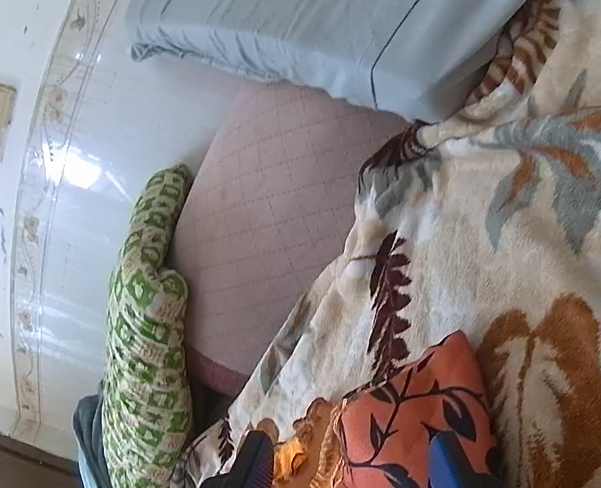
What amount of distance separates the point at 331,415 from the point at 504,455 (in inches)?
6.51

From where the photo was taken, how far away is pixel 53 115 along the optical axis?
0.706 meters

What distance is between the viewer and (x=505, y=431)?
0.579 ft

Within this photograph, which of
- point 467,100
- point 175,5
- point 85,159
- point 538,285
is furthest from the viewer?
point 85,159

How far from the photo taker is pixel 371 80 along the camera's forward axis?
0.287 metres

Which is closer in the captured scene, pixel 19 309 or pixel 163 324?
pixel 163 324

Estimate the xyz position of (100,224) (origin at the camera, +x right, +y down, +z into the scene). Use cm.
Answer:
(-43.7, -6.1, 82.9)

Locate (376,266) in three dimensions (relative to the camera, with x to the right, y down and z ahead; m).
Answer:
(0.067, 0.019, 0.361)

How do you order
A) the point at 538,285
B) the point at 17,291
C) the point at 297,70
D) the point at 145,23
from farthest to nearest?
the point at 17,291 > the point at 145,23 > the point at 297,70 > the point at 538,285

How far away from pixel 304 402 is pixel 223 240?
0.772 feet

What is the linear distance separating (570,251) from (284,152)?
0.343m

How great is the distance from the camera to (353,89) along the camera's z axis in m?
0.311

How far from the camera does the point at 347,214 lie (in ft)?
1.579

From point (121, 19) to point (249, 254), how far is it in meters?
0.531

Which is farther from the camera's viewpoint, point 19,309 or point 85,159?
point 19,309

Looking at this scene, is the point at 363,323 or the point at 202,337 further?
the point at 202,337

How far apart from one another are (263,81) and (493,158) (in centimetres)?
29.1

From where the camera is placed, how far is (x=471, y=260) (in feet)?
0.849

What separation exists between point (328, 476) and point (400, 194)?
0.247 meters

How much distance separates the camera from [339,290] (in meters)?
0.389

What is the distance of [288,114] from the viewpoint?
0.457 m

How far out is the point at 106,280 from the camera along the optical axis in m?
0.899

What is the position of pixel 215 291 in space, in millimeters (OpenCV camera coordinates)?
(-116, 62, 551)
